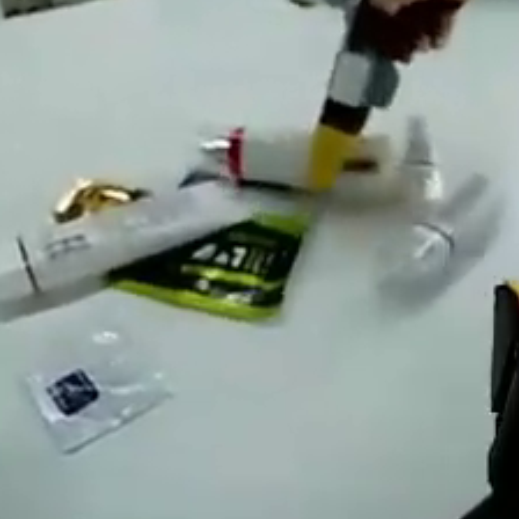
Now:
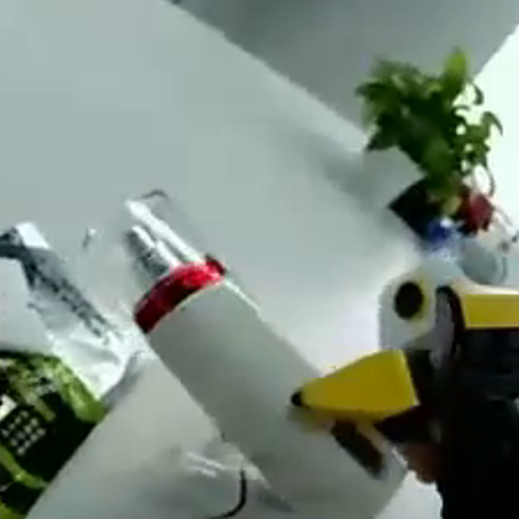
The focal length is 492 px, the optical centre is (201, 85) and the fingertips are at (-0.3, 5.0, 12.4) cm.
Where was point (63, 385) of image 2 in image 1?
[272, 224]
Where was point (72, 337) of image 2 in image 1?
[263, 198]
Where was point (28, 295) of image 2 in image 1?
[223, 193]
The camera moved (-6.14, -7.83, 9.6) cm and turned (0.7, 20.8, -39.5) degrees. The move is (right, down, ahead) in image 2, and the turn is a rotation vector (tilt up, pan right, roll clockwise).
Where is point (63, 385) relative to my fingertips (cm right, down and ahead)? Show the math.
In image 1: (272, 224)
Lens distortion: too large to triangulate
Depth ≈ 20.7 cm
Right of the camera ≈ -6.9 cm
Down from the camera ≈ 15.1 cm
Offset = (right, down, depth) - fingertips = (-6.9, 15.1, 20.7) - (-0.3, 5.0, 12.4) = (-6.6, 10.1, 8.3) cm
Between the fingers? no
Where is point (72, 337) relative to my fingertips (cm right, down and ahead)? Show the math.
In image 1: (263, 198)
Lens distortion: too large to triangulate
Depth ≈ 23.9 cm
Right of the camera ≈ -7.1 cm
Down from the camera ≈ 13.8 cm
Offset = (right, down, depth) - fingertips = (-7.1, 13.8, 23.9) - (-0.3, 5.0, 12.4) = (-6.8, 8.8, 11.5) cm
Between the fingers? no
